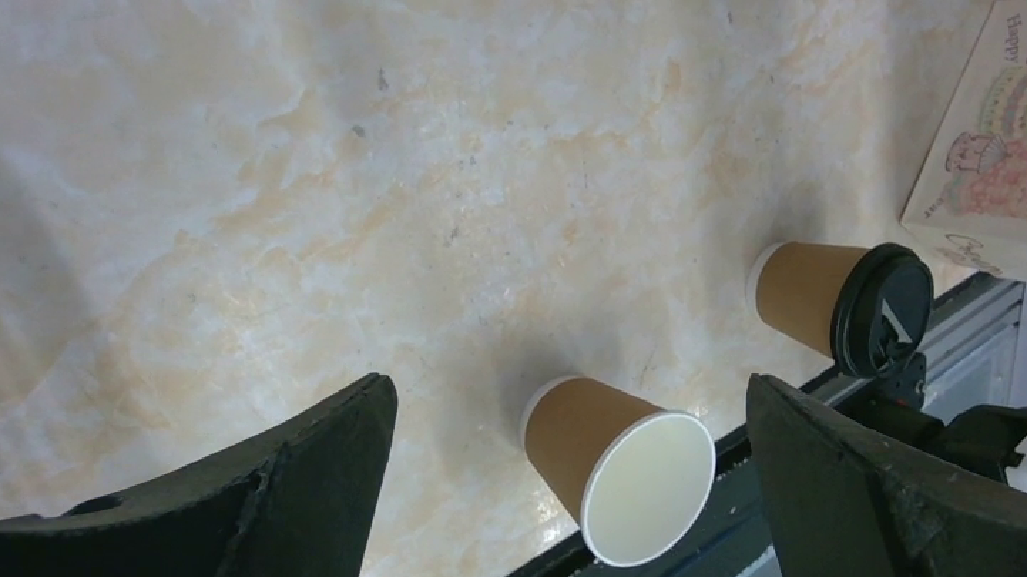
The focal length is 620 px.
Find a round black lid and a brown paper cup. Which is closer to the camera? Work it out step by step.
Round black lid: at (883, 305), depth ~ 37.8 cm
Brown paper cup: at (623, 458), depth ~ 30.0 cm
Comparison: 30.0 < 37.8
Answer: brown paper cup
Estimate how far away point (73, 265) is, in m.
0.238
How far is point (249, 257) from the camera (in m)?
0.271
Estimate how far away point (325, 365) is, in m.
0.303
